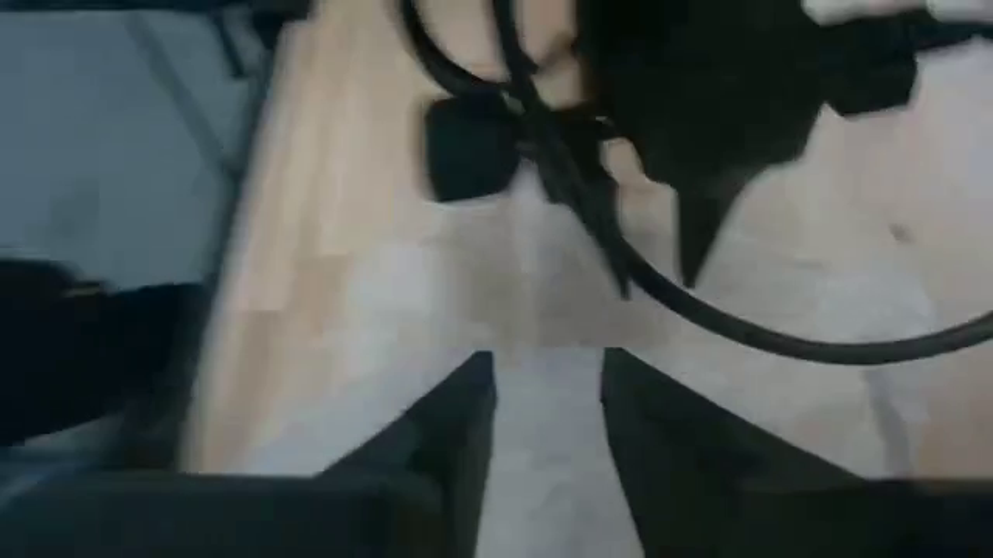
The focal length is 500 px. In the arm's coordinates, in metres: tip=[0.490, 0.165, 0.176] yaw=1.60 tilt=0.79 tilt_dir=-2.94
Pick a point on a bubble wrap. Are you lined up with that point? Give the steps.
Bubble wrap: pixel (546, 450)
Spot straight below the gripper: (572, 448)
Error right in the picture ≈ -0.014 m
Error up in the picture ≈ -0.001 m
Picture right, in the arm's axes = (cos(yaw), sin(yaw)) = (cos(1.60), sin(1.60)) = (-0.029, 1.000)
Picture up, in the arm's axes = (-sin(yaw), cos(yaw)) = (-1.000, -0.029)
Move = error right × picture right + error up × picture up = -0.014 × (-0.029, 1.000) + (-0.001) × (-1.000, -0.029) = (0.001, -0.014) m
Target = tip + move = (0.490, 0.165) + (0.001, -0.014) = (0.491, 0.151) m
Length of the move = √(0.001² + (-0.014)²) = 0.014 m
Lined up (within 0.02 m)? 0.014 < 0.02, so yes
